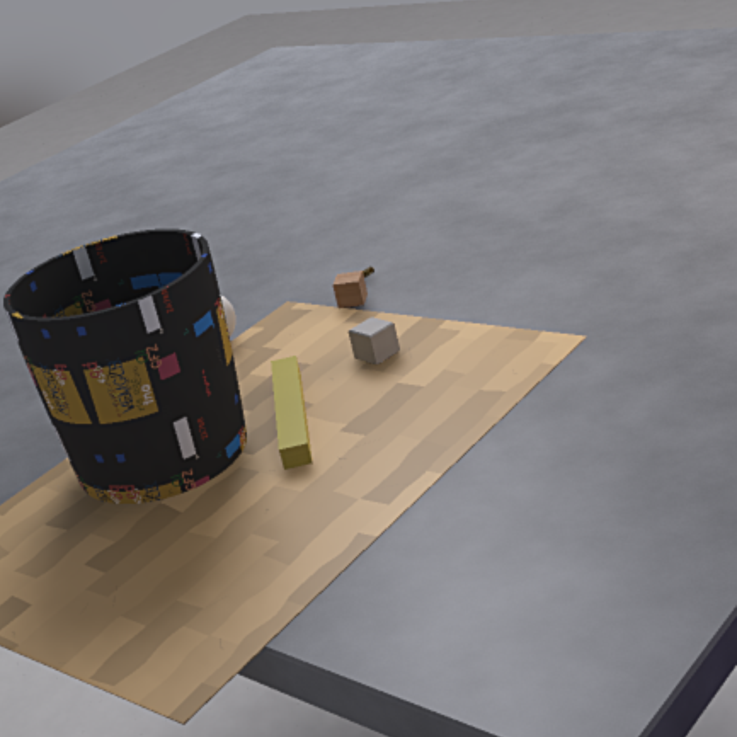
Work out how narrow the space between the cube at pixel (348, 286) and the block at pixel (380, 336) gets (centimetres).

Approx. 7.6cm

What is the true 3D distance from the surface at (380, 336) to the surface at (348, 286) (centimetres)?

Approx. 10.7cm

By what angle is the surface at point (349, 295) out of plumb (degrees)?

Approx. 0 degrees

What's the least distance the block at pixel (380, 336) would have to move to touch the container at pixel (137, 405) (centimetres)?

Approx. 9.8cm

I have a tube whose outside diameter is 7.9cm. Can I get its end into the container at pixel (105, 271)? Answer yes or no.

Yes

